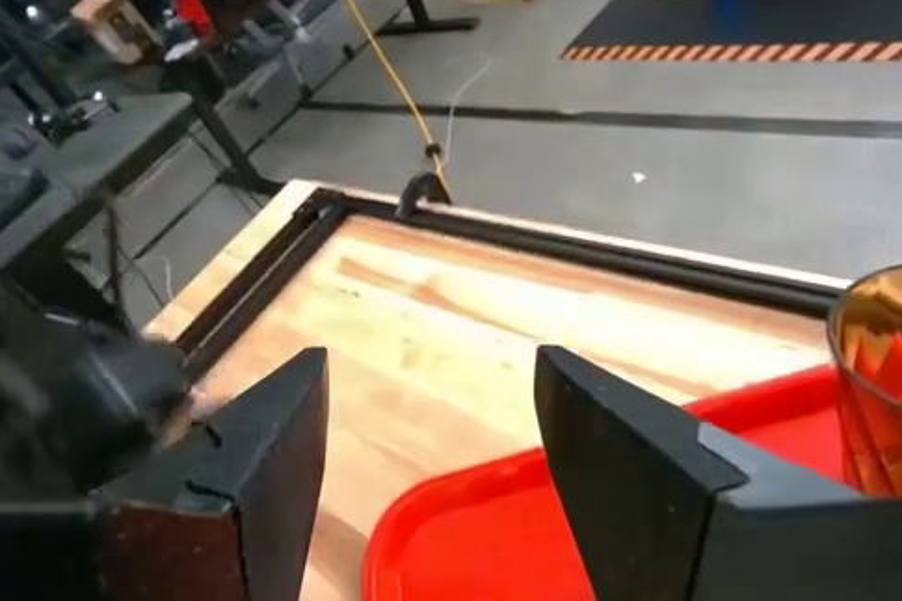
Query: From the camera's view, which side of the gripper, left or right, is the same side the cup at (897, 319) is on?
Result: Right
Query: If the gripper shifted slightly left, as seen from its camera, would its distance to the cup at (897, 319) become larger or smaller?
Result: Larger
